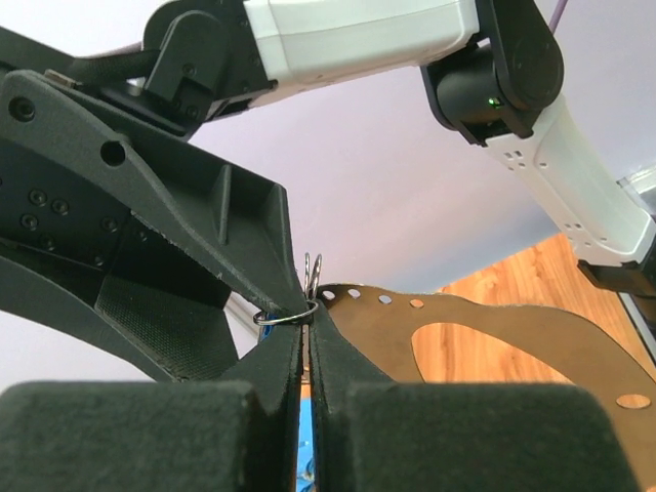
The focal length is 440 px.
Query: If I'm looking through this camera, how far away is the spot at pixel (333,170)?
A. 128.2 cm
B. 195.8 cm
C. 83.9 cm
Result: C
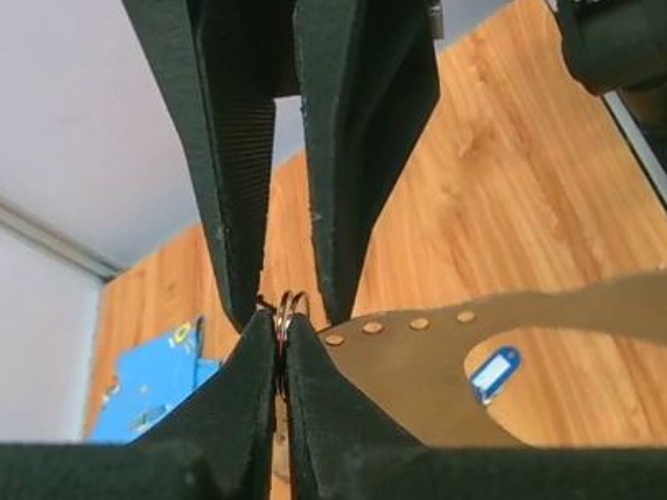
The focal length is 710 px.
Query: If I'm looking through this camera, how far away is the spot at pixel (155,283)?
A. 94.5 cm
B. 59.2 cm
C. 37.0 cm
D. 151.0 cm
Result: A
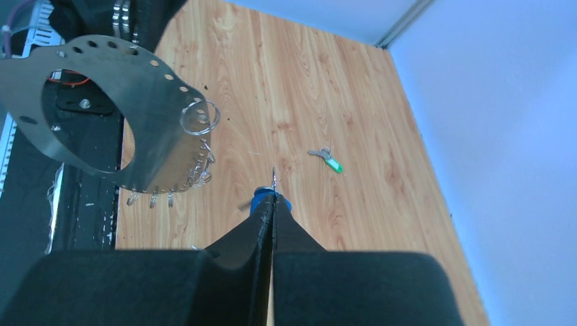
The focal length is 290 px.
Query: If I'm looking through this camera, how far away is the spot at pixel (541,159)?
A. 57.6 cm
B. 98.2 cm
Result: A
